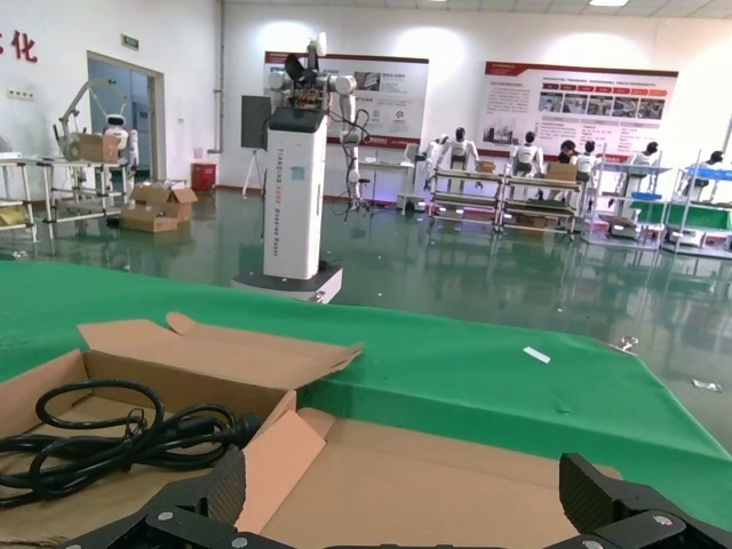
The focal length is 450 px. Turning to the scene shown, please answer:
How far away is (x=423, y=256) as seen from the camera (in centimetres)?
442.8

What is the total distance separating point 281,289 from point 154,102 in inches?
193.67

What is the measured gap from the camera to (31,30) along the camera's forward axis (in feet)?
14.506

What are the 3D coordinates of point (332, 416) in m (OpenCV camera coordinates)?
(-0.039, 0.151, 0.484)

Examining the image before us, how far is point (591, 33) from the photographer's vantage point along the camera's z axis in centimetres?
577.5

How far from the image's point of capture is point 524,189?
19.361 ft

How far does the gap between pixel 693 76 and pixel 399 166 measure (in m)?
3.907

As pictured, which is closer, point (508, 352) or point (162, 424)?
point (162, 424)

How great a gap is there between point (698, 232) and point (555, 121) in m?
2.256

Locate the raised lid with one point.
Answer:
(458, 480)

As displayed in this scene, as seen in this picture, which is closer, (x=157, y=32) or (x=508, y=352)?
(x=508, y=352)

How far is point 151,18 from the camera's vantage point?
5644mm

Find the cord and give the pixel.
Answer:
(102,442)

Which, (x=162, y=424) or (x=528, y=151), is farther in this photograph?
(x=528, y=151)

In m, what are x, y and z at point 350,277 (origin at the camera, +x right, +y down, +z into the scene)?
(-0.145, 0.000, 3.653)

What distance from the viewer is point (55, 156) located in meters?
4.776

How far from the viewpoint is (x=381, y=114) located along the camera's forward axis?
20.851 feet

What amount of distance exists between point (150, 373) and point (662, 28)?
7.307 metres

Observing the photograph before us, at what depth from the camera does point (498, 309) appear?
3.218m
